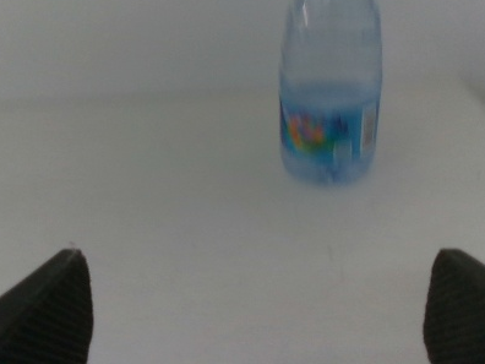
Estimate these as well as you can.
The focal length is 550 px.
Question: Which direction, left or right, aligns the end effector with the bottle? Tell me briefly.
Answer: Should be right.

Question: Robot, how far forward along the gripper's axis is the bottle from your fingertips? Tell me briefly.
Answer: 22.8 centimeters from the fingertips.

